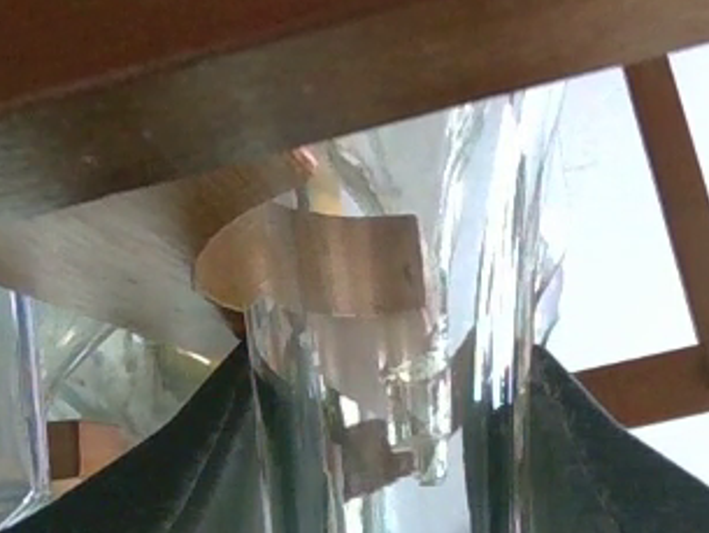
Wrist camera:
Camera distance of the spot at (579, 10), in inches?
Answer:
Roughly 3.0 in.
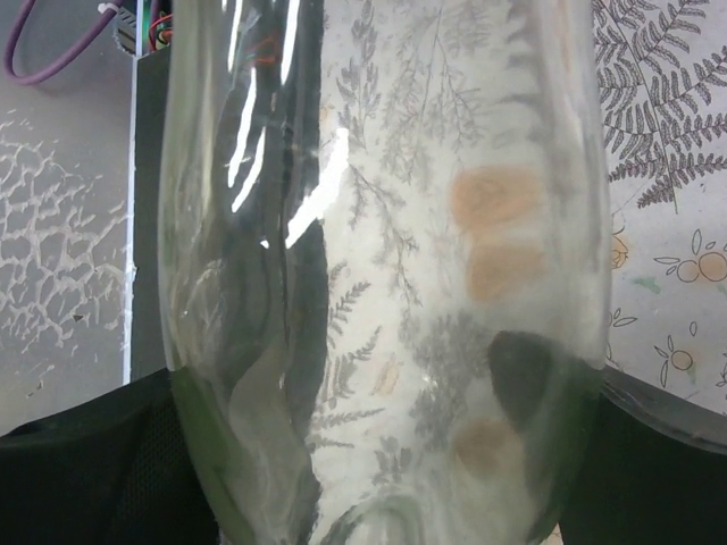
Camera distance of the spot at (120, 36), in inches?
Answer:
Roughly 16.4 in.
